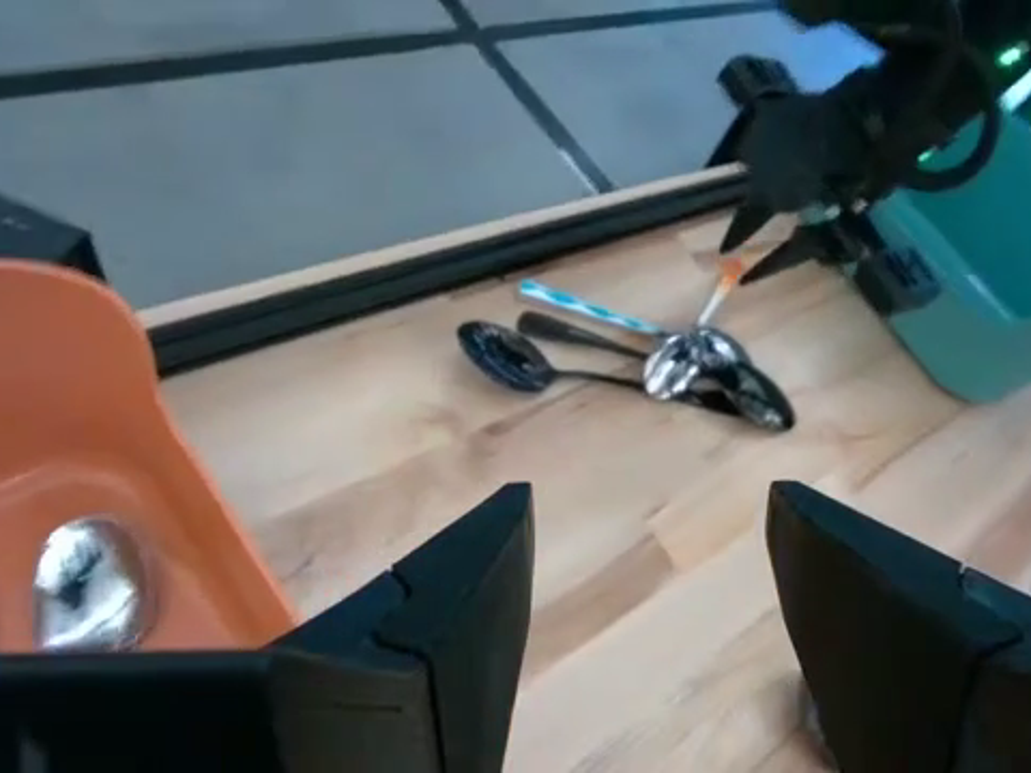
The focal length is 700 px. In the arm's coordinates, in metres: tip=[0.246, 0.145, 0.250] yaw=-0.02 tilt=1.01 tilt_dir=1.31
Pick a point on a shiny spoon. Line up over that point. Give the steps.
Shiny spoon: at (89, 585)
Spot straight below the gripper: (412, 751)
Error right in the image ≈ -0.146 m
Error up in the image ≈ 0.056 m
Image right, in the arm's axes = (cos(yaw), sin(yaw)) = (cos(-0.02), sin(-0.02)) = (1.000, -0.020)
Image up, in the arm's axes = (-sin(yaw), cos(yaw)) = (0.020, 1.000)
Move = error right * image right + error up * image up = -0.146 * (1.000, -0.020) + 0.056 * (0.020, 1.000) = (-0.145, 0.059) m
Target = tip + move = (0.246, 0.145) + (-0.145, 0.059) = (0.101, 0.204) m
Distance to move = sqrt((-0.145)^2 + 0.059^2) = 0.157 m
Lined up already (within 0.02 m)? 0.157 >= 0.02, so no
